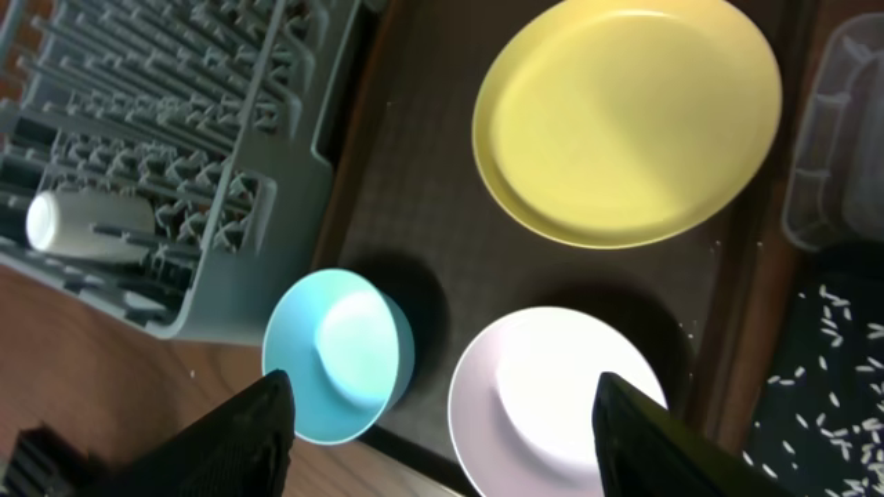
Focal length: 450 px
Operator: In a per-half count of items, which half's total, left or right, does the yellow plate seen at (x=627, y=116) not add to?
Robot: left
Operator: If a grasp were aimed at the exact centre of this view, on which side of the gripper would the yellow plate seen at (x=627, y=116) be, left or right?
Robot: right
